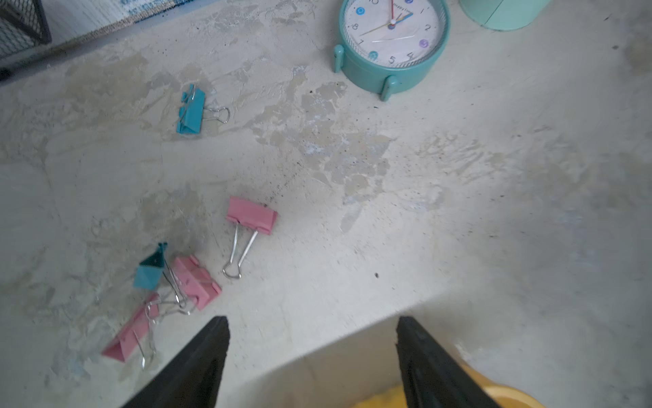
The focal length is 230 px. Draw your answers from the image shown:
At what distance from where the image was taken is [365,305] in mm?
233

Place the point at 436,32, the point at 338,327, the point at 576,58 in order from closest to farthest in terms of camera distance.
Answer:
1. the point at 338,327
2. the point at 436,32
3. the point at 576,58

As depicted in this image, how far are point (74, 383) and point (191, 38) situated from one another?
15.04 inches

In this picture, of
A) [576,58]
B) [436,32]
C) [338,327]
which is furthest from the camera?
[576,58]

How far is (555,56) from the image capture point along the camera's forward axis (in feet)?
0.918

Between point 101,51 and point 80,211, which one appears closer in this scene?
point 80,211

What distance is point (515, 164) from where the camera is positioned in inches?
10.08

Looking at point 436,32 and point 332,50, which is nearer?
point 436,32

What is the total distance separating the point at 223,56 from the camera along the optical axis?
292 millimetres

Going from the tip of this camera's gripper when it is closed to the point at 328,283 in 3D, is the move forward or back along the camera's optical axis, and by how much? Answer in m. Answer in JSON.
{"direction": "forward", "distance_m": 0.142}

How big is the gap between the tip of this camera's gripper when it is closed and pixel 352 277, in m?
0.151

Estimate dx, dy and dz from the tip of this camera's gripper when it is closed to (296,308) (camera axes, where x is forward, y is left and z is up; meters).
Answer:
(0.139, 0.019, -0.055)

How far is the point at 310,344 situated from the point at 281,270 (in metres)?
0.074

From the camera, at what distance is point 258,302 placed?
0.236 m

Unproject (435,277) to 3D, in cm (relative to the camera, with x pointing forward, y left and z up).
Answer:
(23.6, -12.5, -7.7)

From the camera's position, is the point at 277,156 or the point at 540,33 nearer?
the point at 277,156

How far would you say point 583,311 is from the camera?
0.227m

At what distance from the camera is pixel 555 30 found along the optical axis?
287 millimetres

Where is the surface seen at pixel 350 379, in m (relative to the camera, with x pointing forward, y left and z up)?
(0.221, -0.034, -0.165)

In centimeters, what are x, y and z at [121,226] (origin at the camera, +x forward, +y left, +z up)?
(25.4, 21.6, -3.0)

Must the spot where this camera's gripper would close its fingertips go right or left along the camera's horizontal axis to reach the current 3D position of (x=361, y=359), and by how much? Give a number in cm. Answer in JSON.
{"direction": "right", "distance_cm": 4.5}

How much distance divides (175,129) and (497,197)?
14.81 inches

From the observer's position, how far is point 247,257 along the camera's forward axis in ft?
0.803

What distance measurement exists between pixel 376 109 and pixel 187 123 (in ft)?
0.717

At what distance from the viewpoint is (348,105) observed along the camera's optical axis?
0.900 ft

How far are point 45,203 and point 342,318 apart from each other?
0.356 meters

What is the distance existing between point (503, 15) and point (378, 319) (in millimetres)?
359
